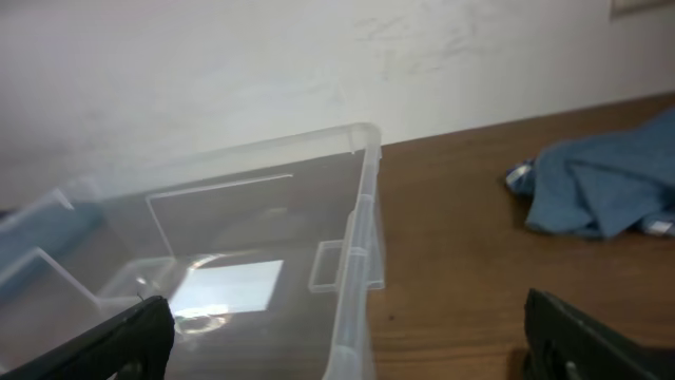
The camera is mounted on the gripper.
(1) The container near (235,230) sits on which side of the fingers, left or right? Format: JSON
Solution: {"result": "left"}
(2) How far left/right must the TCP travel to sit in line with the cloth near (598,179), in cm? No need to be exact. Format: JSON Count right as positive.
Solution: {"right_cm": 25}
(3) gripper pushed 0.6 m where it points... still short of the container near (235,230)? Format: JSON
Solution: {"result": false}
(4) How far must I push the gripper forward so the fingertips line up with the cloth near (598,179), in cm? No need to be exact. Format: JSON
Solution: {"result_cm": 23}
